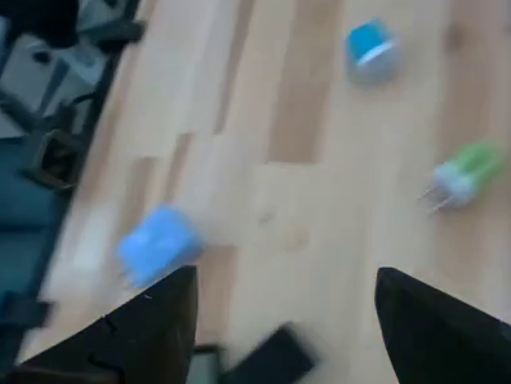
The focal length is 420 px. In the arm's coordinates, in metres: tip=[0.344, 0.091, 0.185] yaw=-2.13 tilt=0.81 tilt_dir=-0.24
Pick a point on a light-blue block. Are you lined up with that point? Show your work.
Light-blue block: pixel (160, 247)
Spot straight below the gripper: (354, 350)
Error right in the picture ≈ -0.136 m
Error up in the picture ≈ 0.076 m
Picture right, in the arm's axes = (cos(yaw), sin(yaw)) = (cos(-2.13), sin(-2.13)) = (-0.531, -0.848)
Picture up, in the arm's axes = (-sin(yaw), cos(yaw)) = (0.848, -0.531)
Move = error right * picture right + error up * picture up = -0.136 * (-0.531, -0.848) + 0.076 * (0.848, -0.531) = (0.137, 0.075) m
Target = tip + move = (0.344, 0.091) + (0.137, 0.075) = (0.481, 0.166) m
Distance to move = sqrt(0.137^2 + 0.075^2) = 0.156 m
Lined up (within 0.02 m)? 0.156 >= 0.02, so no
